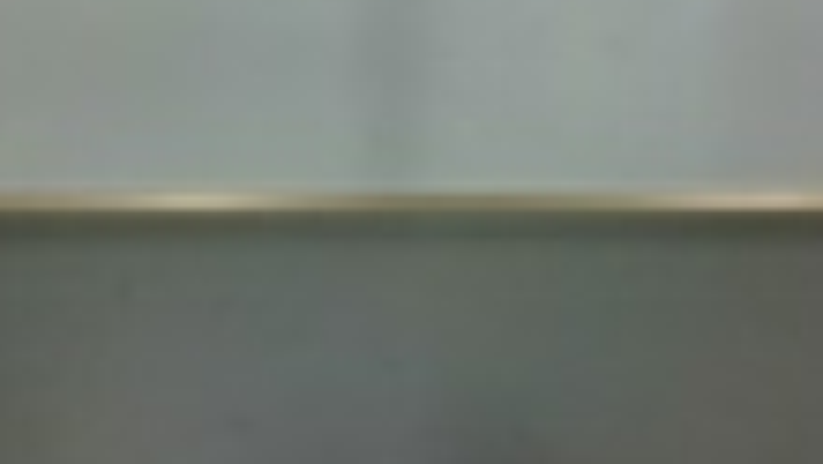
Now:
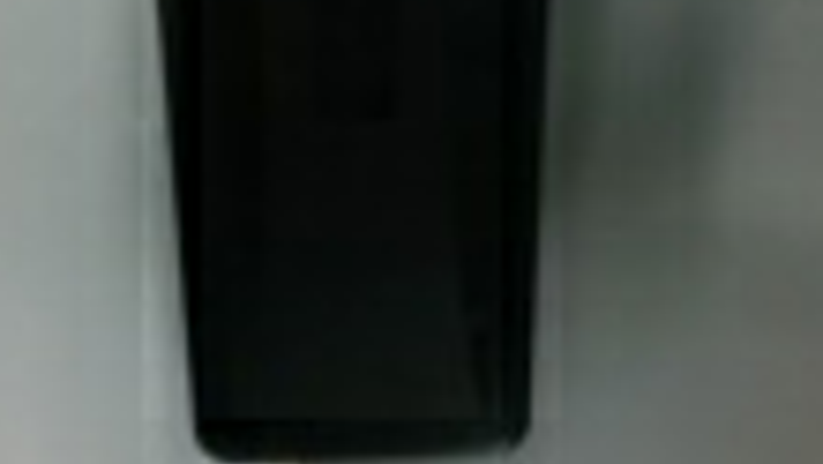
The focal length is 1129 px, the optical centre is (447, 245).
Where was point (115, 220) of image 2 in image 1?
out of view
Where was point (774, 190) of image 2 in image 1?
out of view
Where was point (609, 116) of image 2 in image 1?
out of view
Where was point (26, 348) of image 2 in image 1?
out of view
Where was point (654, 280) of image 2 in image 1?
out of view
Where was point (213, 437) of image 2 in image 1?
out of view
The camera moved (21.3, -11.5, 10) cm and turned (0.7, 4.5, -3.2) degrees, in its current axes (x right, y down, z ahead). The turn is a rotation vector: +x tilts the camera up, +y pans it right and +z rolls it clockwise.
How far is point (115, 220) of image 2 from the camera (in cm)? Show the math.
In image 1: out of view, so can't triangulate
Depth by eye ≈ 18.7 cm
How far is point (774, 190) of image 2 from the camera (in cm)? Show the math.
In image 1: out of view, so can't triangulate
Depth by eye ≈ 20.3 cm
